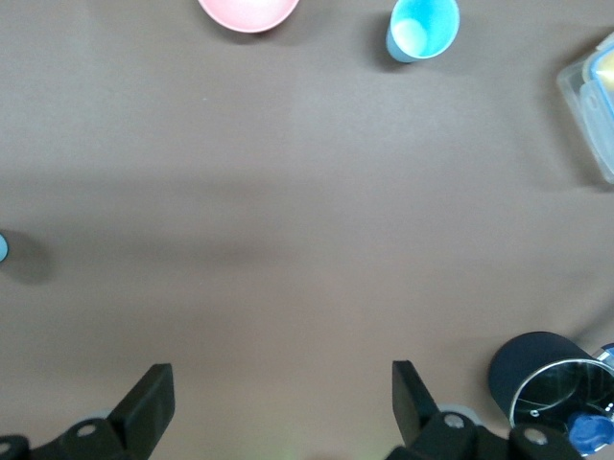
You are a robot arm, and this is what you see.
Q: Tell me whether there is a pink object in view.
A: Yes, there is.
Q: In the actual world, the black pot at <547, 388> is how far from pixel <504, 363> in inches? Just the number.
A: 3.5
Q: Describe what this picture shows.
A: A plain greyish-brown surface seen from above holds a pink bowl, a light blue cup, a clear container with blue edging and a dark pot-like vessel, with two black gripper fingers at the bottom.
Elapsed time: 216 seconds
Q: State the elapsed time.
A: 216 seconds
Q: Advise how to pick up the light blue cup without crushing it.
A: Grip its sides gently.
